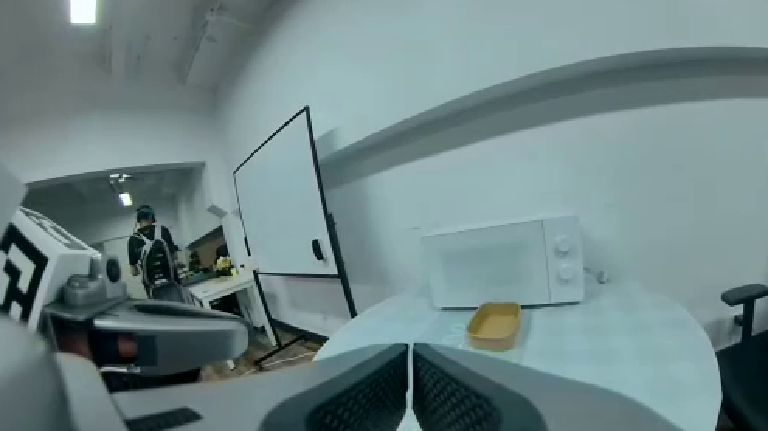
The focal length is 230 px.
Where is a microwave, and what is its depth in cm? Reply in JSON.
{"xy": [526, 262], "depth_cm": 60.4}
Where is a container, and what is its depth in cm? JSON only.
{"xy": [495, 326], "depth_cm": 58.5}
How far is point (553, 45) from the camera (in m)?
0.61
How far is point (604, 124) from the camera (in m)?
0.70
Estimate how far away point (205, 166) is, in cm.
210.4
